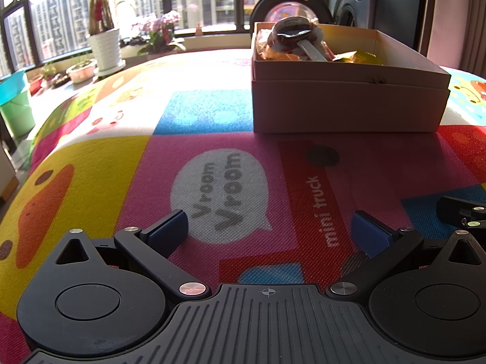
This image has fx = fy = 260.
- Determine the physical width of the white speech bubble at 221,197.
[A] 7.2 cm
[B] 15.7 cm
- [A] 7.2 cm
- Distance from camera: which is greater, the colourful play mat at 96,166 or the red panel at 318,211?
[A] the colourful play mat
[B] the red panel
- [A] the colourful play mat
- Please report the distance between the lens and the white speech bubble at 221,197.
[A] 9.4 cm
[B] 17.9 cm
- [B] 17.9 cm
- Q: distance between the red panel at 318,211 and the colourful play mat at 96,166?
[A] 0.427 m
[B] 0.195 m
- [B] 0.195 m
